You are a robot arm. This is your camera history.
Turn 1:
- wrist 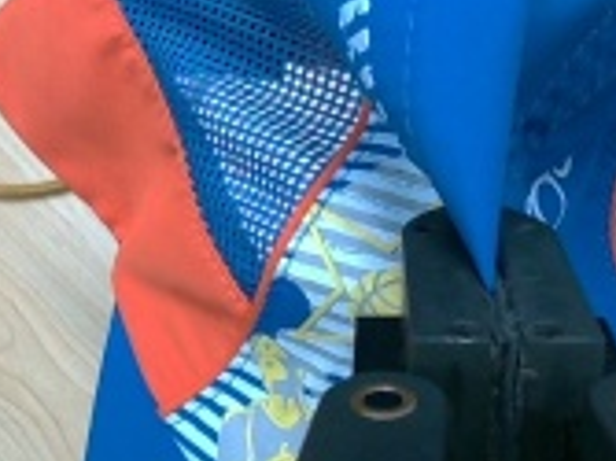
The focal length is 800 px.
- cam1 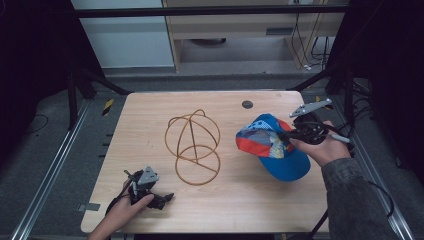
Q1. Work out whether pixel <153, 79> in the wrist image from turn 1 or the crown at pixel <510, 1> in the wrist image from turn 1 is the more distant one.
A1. Pixel <153, 79> in the wrist image from turn 1

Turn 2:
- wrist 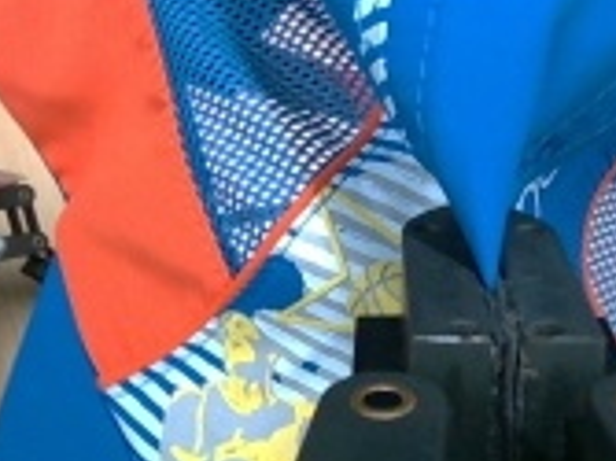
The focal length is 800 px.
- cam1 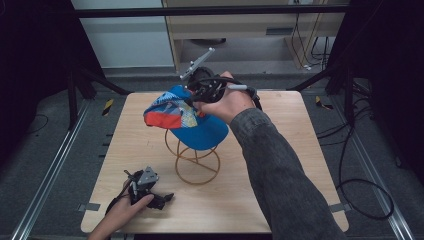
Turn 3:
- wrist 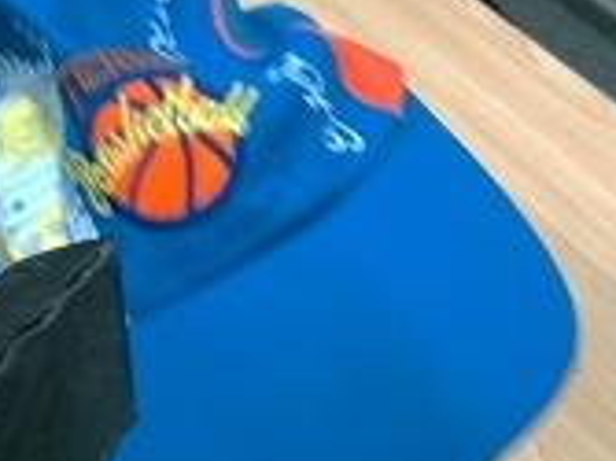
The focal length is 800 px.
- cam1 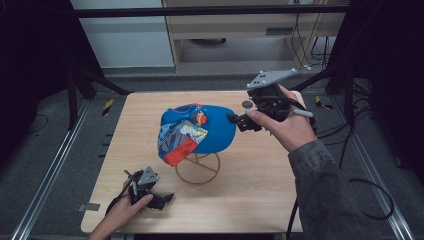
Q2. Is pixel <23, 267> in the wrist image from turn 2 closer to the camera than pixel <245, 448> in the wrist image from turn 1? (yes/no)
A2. No

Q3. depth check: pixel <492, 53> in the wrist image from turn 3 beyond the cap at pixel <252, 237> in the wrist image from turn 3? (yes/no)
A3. Yes

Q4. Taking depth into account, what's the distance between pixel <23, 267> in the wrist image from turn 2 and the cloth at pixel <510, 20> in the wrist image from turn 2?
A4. 33.1cm

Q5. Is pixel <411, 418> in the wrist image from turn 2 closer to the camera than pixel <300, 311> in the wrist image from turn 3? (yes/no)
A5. Yes

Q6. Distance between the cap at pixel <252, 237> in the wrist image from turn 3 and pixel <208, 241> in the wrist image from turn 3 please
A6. 1.0cm

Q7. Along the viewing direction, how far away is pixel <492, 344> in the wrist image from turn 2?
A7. 8.0cm

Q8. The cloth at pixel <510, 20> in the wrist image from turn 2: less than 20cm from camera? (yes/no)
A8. Yes

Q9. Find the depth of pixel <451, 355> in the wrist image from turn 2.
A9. 8.0cm

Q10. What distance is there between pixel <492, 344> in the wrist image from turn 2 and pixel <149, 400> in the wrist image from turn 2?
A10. 7.1cm

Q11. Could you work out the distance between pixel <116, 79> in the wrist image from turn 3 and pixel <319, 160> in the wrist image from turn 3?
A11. 4.9cm

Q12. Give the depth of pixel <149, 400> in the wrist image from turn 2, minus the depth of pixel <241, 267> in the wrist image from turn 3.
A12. -5.1cm

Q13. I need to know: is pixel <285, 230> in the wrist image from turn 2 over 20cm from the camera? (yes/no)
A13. No

